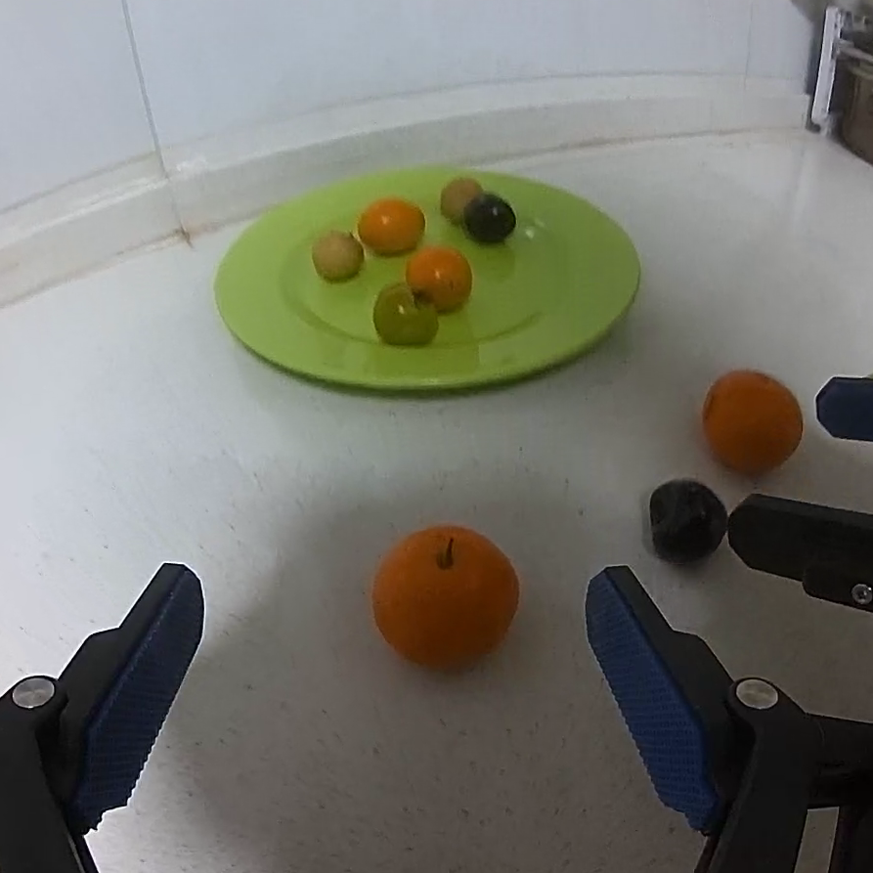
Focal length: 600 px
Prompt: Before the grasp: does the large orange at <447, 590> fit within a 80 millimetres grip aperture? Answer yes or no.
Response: yes

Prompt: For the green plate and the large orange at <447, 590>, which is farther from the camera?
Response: green plate

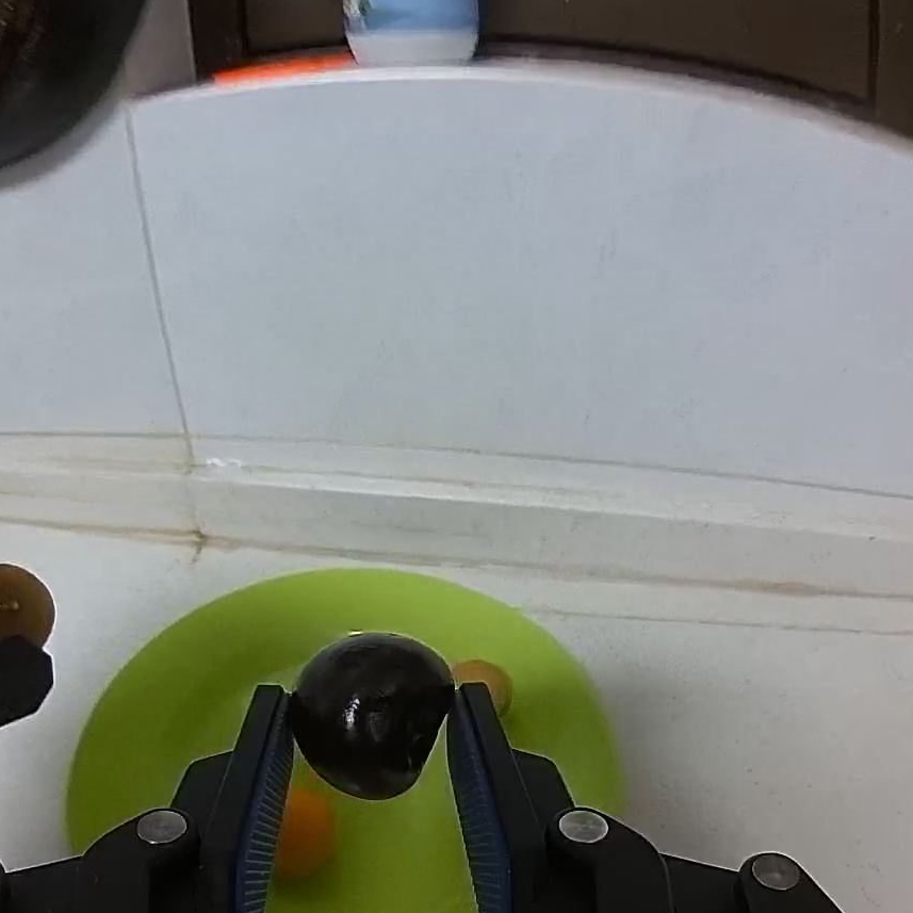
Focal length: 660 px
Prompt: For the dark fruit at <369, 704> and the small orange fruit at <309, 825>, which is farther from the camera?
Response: small orange fruit

